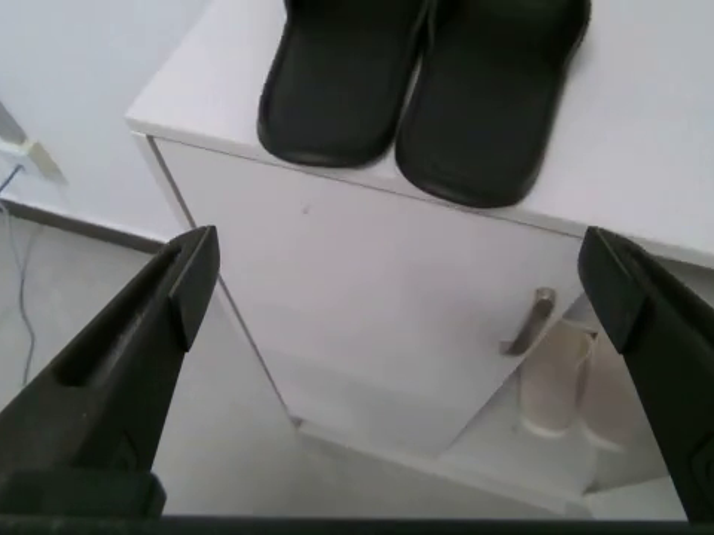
What is the depth value of the metal handle at column 533, row 321? I need it in mm.
about 328 mm

What is the depth value of the black slippers at column 481, row 112? I need it in mm.
about 261 mm

What is the depth value of the surface at column 255, row 300? I need it in mm.
about 444 mm

